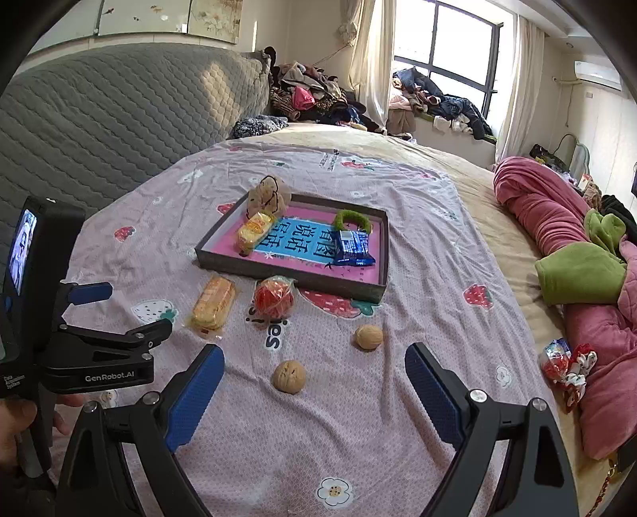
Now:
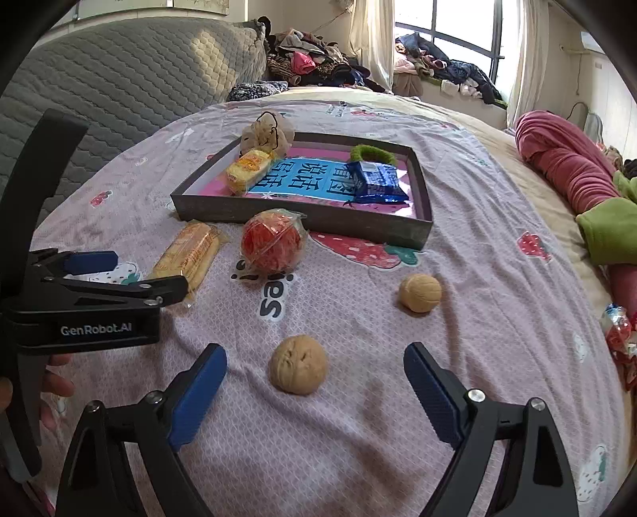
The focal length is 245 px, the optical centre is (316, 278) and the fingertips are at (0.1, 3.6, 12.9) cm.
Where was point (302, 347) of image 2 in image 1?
[292, 366]
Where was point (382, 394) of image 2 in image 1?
[337, 396]
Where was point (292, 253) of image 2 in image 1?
[287, 308]
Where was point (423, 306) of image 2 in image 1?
[369, 345]
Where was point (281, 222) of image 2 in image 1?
[281, 289]
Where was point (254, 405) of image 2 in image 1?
[263, 399]
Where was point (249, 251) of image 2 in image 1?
[260, 306]
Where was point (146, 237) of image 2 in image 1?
[175, 280]
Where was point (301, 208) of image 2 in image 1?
[294, 273]
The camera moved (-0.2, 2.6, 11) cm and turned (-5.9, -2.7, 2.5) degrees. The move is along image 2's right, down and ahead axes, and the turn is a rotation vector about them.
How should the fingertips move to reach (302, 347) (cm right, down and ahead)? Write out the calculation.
Match in image 1: (292, 366)
Lens distortion: small
Without the rotation = (292, 366) rotated by (5.9, 2.7, -2.5) degrees = (307, 339)
Shift in y = 339 - 347 = -8 px, too small to triangulate
Depth ~ 13.2 cm
Right of the camera ~ -0.7 cm
Down from the camera ~ 3.9 cm
From the fingertips = (right, down, depth) - fingertips = (-0.7, 3.9, 13.2) - (0.1, 3.6, 12.9) = (-0.8, 0.3, 0.3) cm
Would closing now pinch that exact spot? yes
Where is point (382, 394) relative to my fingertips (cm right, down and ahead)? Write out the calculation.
Match in image 1: (337, 396)
Lens distortion: too large to triangulate
Depth ~ 13.2 cm
Right of the camera ~ 4.0 cm
Down from the camera ~ 7.0 cm
From the fingertips = (right, down, depth) - fingertips = (4.0, 7.0, 13.2) - (0.1, 3.6, 12.9) = (3.9, 3.4, 0.3) cm
Would closing now pinch that exact spot? no
